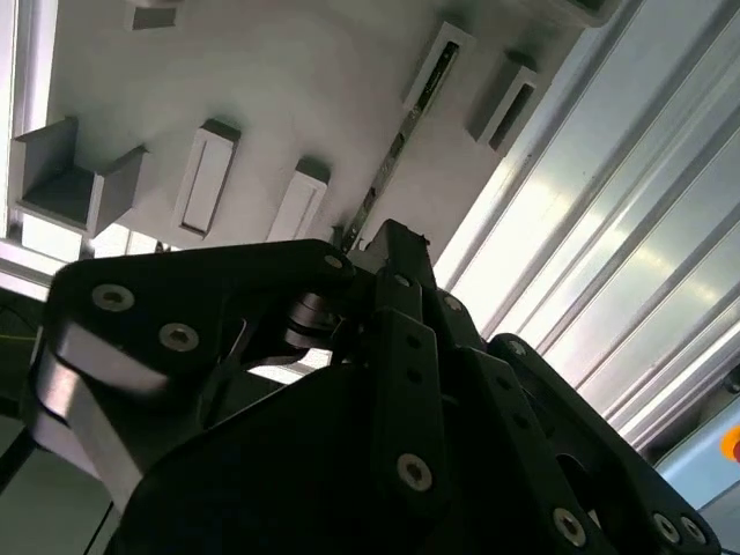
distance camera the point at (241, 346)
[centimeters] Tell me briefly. In camera coordinates, the point at (241, 346) has a depth of 10.0 cm.
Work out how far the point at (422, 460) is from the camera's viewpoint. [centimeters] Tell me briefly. Looking through the camera, the point at (422, 460) is about 6.7 cm away.
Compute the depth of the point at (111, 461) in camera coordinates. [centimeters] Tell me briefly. From the viewpoint of this photo, the point at (111, 461) is 6.7 cm away.
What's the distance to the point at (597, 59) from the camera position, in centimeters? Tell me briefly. The z-distance from the camera to the point at (597, 59) is 20.8 cm.
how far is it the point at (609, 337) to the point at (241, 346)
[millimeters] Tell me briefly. The point at (609, 337) and the point at (241, 346) are 263 mm apart.
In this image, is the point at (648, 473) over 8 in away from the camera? no
